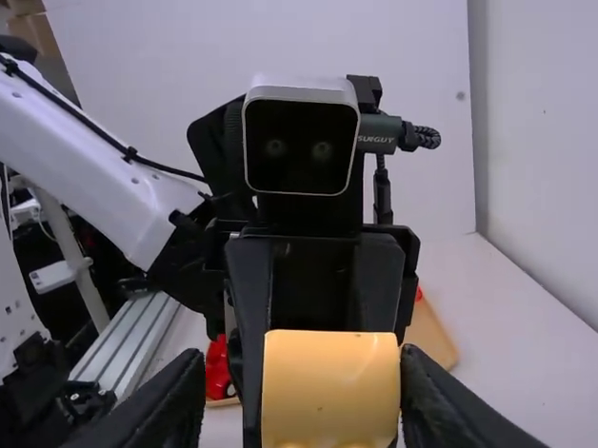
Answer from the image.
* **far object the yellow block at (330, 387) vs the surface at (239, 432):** surface at (239, 432)
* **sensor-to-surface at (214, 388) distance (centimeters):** 52
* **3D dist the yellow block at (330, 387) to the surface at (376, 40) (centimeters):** 76
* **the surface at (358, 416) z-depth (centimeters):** 8
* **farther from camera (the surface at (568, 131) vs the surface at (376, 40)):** surface at (376, 40)
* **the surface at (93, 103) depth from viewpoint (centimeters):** 76
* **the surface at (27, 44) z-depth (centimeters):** 30
